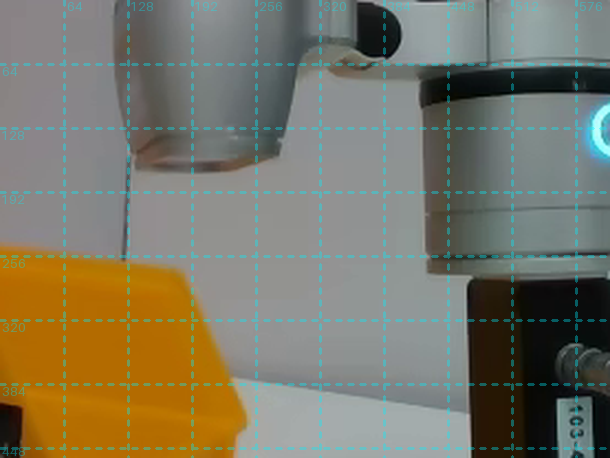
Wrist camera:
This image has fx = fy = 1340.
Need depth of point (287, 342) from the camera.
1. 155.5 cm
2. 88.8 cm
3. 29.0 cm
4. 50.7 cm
2.
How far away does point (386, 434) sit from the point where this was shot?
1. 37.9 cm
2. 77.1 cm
2.
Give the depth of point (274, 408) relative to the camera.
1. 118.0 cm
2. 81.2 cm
2.
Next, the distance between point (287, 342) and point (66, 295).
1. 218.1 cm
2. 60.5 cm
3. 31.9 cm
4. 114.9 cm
3.
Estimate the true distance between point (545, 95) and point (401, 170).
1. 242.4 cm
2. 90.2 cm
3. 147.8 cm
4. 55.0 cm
4.
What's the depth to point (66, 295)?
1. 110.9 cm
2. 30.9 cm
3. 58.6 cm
3.
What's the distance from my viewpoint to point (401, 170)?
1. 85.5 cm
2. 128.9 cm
1.
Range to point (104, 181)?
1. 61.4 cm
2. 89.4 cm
2.
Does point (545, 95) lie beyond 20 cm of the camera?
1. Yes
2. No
1.
